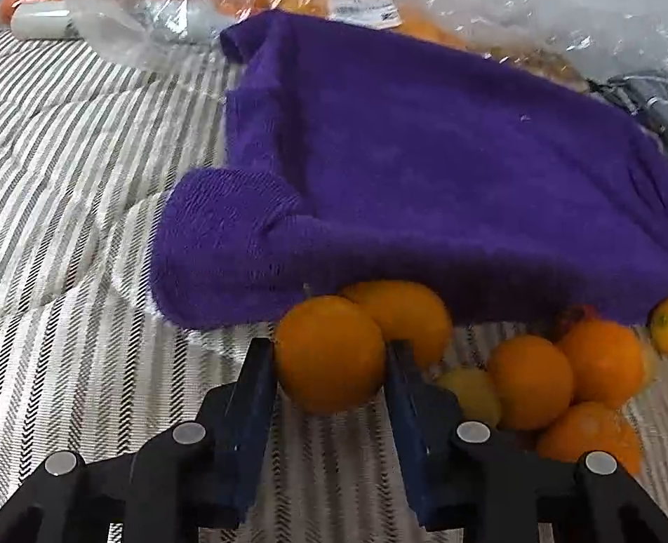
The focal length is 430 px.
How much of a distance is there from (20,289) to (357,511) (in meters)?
0.139

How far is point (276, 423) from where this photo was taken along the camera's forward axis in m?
0.128

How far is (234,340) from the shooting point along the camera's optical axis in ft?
0.466

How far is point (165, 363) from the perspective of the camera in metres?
0.131

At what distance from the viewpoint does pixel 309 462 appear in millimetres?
122

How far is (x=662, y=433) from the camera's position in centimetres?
15.2

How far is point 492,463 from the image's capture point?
0.070 meters

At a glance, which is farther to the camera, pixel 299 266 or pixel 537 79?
pixel 537 79

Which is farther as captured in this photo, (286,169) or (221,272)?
(286,169)

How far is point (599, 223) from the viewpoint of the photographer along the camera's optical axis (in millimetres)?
237

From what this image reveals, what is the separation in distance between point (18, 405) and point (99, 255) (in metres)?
0.067

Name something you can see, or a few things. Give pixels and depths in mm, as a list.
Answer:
- purple towel [441, 176]: 222 mm

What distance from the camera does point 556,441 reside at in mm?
121

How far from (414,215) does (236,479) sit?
14.9cm

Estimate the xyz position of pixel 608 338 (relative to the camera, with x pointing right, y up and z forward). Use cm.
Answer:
(9.9, -2.6, 13.3)

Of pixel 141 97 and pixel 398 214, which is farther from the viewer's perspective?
pixel 141 97

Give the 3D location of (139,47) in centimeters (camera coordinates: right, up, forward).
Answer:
(-13.5, 15.2, 24.7)

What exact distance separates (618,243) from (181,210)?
0.815 ft
